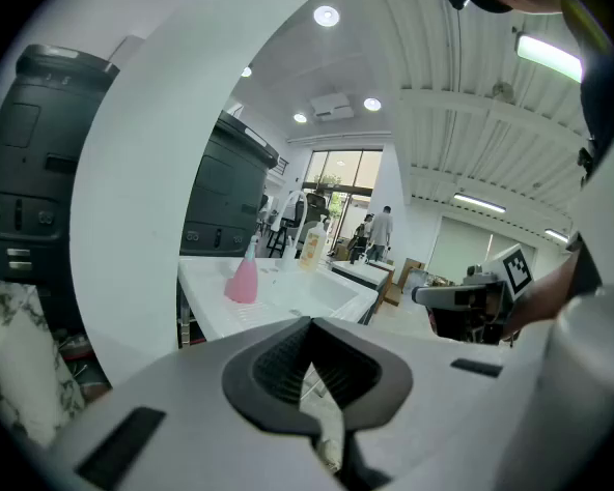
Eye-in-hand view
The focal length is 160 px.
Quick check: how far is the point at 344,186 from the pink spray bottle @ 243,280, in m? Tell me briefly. It's about 5.88 m.
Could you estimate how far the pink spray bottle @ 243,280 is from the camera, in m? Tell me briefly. 0.45 m.
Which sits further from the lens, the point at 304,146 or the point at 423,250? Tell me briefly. The point at 304,146.
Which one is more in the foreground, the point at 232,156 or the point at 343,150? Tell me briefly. Looks like the point at 232,156.
